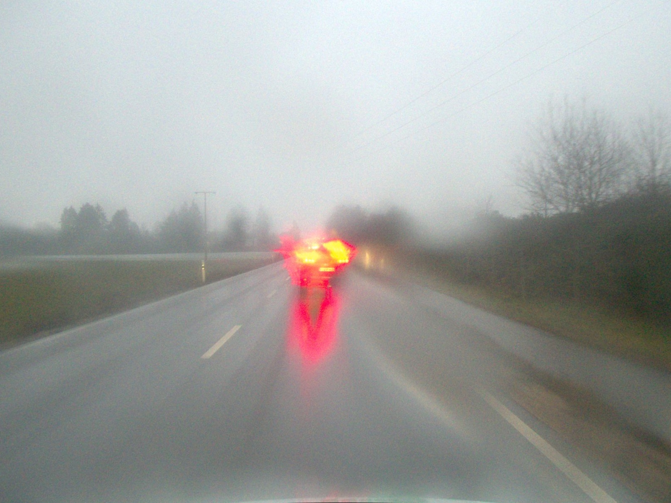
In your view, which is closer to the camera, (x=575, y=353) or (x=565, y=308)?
(x=575, y=353)

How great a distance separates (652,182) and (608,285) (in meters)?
16.5

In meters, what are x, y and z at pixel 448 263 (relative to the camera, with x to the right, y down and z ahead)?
(6.40, 0.64, 38.22)

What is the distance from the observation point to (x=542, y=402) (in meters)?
7.41

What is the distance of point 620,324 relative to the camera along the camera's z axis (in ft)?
50.8

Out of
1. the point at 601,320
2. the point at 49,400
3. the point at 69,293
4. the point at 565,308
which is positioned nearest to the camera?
the point at 49,400

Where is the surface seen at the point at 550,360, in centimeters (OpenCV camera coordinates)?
(346, 168, 1089)

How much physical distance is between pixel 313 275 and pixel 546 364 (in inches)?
504

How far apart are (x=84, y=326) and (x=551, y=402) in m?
12.0

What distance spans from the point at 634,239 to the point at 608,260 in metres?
1.28

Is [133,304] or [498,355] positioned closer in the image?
[498,355]

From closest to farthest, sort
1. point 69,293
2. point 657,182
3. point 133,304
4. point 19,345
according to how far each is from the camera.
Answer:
point 19,345 → point 133,304 → point 657,182 → point 69,293

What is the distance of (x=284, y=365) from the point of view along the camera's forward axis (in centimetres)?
901

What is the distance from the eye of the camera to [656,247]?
49.7 feet

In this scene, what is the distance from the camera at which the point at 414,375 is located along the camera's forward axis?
836 centimetres

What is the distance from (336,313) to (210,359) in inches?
469

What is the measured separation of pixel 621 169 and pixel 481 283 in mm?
8139

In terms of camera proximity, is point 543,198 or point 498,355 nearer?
point 498,355

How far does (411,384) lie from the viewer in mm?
7757

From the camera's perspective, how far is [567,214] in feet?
87.9

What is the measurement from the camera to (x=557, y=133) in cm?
2695

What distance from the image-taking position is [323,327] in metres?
21.4

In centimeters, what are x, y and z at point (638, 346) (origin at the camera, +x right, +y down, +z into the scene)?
(548, 164, 1221)
